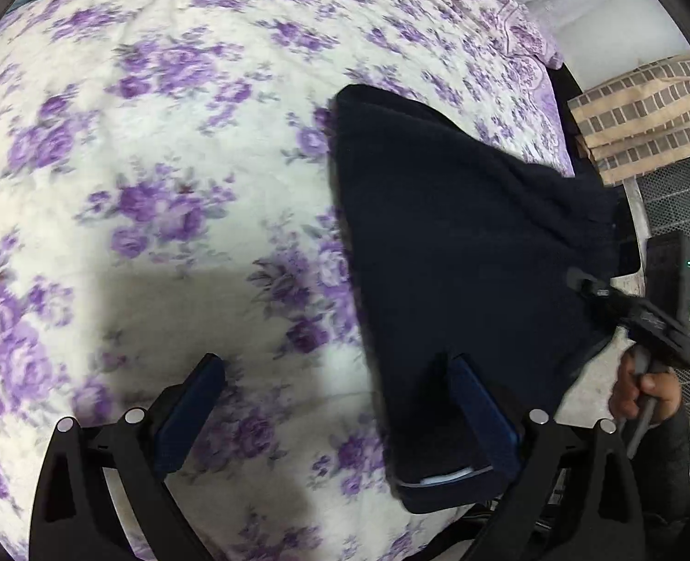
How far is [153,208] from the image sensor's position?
0.095 metres

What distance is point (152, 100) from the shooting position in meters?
0.095

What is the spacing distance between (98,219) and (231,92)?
9.5 cm

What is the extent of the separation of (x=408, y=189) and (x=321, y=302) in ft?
0.246

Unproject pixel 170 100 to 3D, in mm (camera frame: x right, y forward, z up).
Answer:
(-87, 100, 91)

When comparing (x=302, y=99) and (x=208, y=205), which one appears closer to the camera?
(x=208, y=205)

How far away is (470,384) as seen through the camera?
0.090 m

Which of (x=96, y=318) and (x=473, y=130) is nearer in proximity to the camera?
(x=96, y=318)

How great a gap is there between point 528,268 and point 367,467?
0.495ft

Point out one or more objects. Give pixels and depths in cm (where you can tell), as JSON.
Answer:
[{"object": "floral bedspread", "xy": [154, 160], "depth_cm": 9.6}, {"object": "brick-patterned cloth", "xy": [638, 114]}]

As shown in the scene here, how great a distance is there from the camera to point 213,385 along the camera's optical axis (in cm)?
9.4

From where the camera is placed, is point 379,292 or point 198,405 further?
point 379,292

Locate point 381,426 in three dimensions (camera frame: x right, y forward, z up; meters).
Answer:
(0.020, 0.135, -0.078)

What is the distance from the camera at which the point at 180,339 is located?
0.095 meters

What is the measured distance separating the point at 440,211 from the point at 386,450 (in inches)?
5.29

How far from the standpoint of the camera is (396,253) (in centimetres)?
13.7

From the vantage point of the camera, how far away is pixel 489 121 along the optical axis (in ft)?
0.911

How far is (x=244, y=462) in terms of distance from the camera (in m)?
0.098
